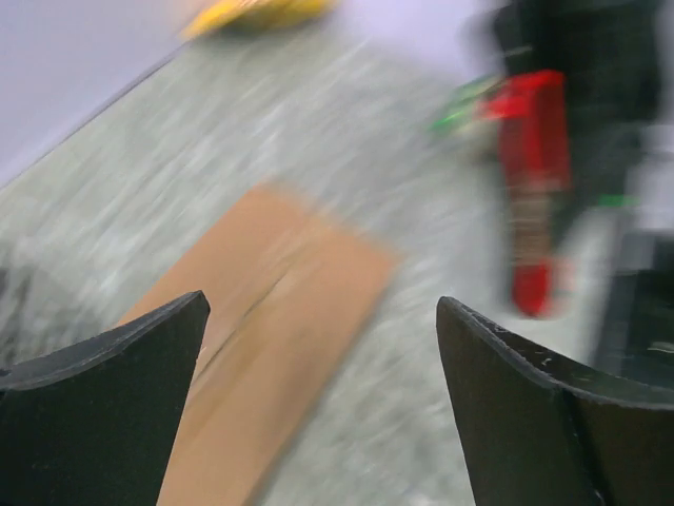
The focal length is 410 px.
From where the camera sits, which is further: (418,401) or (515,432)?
(418,401)

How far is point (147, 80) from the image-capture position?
0.613 m

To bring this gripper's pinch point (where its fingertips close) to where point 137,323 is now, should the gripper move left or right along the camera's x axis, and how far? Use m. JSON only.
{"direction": "left", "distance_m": 0.047}

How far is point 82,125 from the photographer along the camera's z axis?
555mm

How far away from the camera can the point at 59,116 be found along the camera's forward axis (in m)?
0.538

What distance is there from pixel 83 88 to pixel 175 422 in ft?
1.916

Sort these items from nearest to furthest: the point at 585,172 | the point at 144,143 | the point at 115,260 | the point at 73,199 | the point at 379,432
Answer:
1. the point at 585,172
2. the point at 379,432
3. the point at 115,260
4. the point at 73,199
5. the point at 144,143

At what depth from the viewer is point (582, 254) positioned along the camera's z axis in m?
0.538

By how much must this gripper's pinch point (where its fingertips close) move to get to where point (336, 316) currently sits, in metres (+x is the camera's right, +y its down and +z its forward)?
(0.007, 0.033, 0.197)

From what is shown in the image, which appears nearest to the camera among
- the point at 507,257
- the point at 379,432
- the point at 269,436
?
the point at 507,257

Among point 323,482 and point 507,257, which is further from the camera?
point 323,482

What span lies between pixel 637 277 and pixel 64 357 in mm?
625

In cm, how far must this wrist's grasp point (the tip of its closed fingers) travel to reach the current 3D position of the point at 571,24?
16.0

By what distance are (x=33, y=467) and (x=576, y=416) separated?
0.291ft

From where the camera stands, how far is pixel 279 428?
29.8 cm

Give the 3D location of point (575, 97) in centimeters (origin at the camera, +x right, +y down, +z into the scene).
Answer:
(11.0, -7.2, 18.7)

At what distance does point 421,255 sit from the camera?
0.510 meters

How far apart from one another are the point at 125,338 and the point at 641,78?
228 millimetres

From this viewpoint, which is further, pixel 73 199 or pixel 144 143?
pixel 144 143

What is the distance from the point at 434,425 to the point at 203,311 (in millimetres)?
333

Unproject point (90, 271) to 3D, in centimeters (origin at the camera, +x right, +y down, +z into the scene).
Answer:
(-27.1, 1.7, 45.1)

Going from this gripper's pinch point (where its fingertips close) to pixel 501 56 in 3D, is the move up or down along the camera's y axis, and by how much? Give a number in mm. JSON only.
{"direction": "up", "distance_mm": 113}

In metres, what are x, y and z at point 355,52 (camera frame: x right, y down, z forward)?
(0.034, -0.349, 0.705)

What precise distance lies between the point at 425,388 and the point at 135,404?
0.372 metres

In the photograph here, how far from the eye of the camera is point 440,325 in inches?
5.72

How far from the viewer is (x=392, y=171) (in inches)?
22.59

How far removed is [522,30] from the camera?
7.35 inches
